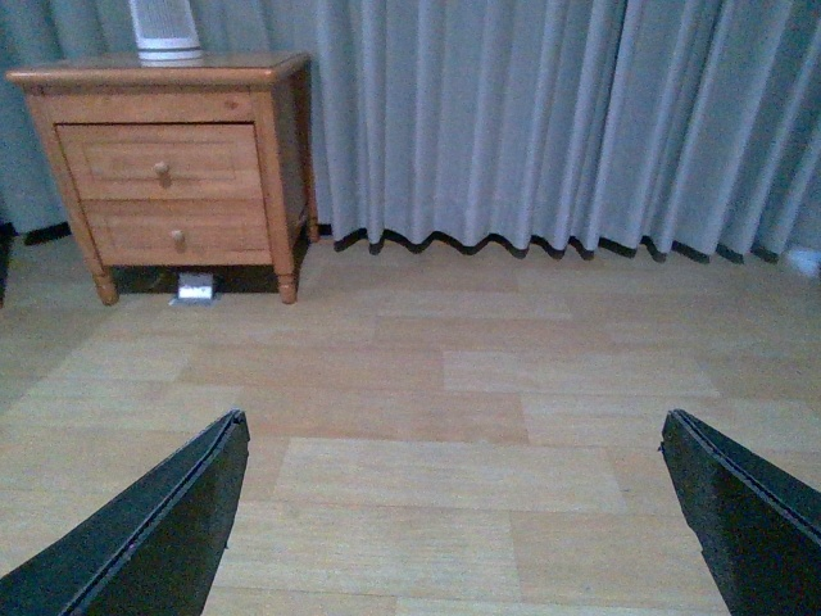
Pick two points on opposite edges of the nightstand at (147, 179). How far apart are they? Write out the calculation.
True size ≈ 55.9 cm
Endpoints: (57, 181), (312, 177)
Apparent size = √((312 - 57)² + (181 - 177)²) = 255 px
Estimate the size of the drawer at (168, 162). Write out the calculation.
True size ≈ 37.5 cm
Endpoints: (68, 162), (257, 162)
Apparent size = 257 - 68 = 189 px
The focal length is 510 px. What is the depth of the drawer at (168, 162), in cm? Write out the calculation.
Depth = focal length × true size / apparent size = 510 × 37.5 / 189 = 101.2 cm
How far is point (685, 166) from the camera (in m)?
1.26
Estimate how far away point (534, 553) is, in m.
0.67
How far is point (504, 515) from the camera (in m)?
0.72
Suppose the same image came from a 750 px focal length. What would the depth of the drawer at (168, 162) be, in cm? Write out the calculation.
Depth = focal length × true size / apparent size = 750 × 37.5 / 189 = 148.8 cm
